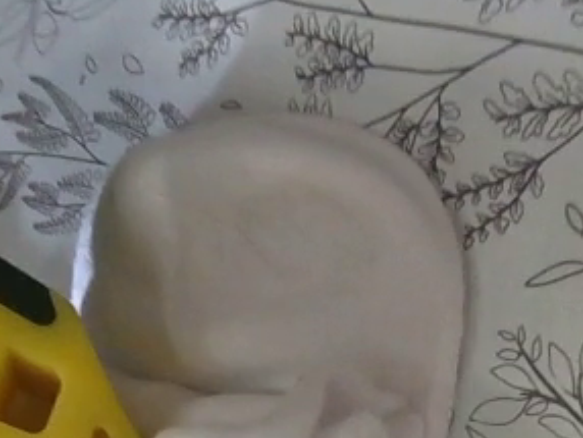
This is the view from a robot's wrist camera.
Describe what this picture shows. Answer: A pale, soft-looking fabric item with a rounded end lies on a white surface printed with dark line drawings of leaves and branches, with part of a yellow and black object at the lower left.
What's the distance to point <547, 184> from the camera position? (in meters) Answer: ~0.120 m
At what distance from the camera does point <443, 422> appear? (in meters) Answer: ~0.125 m
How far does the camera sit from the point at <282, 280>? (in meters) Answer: ~0.137 m
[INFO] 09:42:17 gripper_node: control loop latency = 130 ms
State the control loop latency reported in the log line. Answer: 130 ms
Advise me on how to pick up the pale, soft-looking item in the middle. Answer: Pinch it gently at the bunched folds near the bottom of the view and lift it slowly.
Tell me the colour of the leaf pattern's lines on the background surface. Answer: The lines are dark grey or black.
